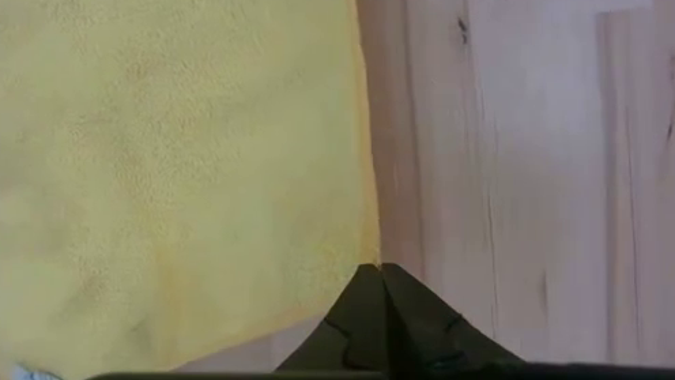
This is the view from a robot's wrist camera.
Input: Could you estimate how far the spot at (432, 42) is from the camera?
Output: 0.199m
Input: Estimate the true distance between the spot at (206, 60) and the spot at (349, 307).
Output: 0.173m
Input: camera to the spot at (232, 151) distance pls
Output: 0.218m
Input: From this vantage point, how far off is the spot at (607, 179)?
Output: 0.187m
